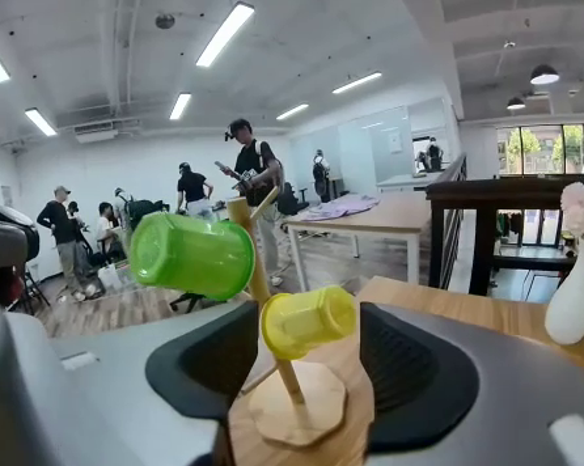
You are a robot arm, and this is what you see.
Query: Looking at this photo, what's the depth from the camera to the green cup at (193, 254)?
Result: 13 cm, roughly.
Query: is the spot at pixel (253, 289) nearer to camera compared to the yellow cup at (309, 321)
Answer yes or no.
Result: No
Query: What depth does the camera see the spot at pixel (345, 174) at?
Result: 551 cm from the camera.
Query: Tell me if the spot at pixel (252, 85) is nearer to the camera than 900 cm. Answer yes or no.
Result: Yes
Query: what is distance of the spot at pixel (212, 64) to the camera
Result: Around 294 cm.
